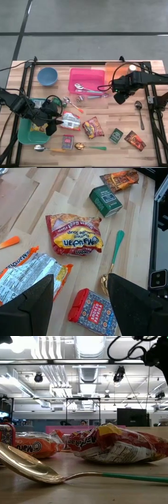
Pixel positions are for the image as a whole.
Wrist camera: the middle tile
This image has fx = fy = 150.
how wide would u say the red noodle packet at column 74, row 234 is
Measure in inches. Format: JSON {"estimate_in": 4.6}
Tell me: the orange-and-white noodle packet at column 29, row 277 or the red noodle packet at column 74, row 234, which is nearer the camera? Format: JSON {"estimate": "orange-and-white noodle packet"}
How far are the red noodle packet at column 74, row 234 and the orange-and-white noodle packet at column 29, row 277 from each other (inches)? Format: JSON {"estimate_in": 5.2}
